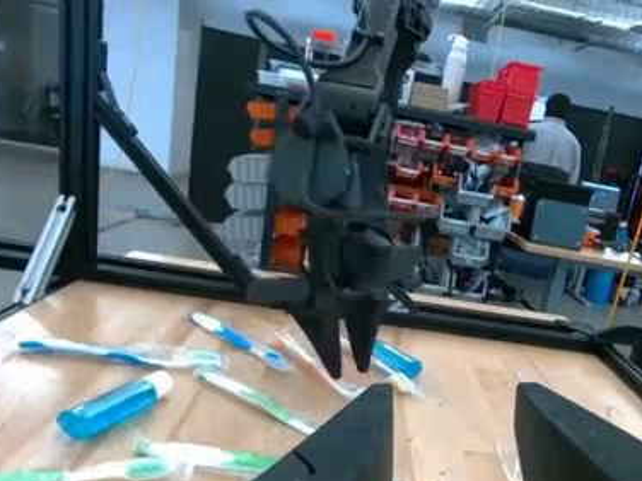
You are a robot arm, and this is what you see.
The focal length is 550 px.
Would a gripper nudging the blue tube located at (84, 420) straight to the image's closest side edge push it right or left?
Options: right | left
Answer: left
Which of the gripper's sides, left or right, faces away from the blue tube from the wrist camera's view?
Options: left | right
Answer: right
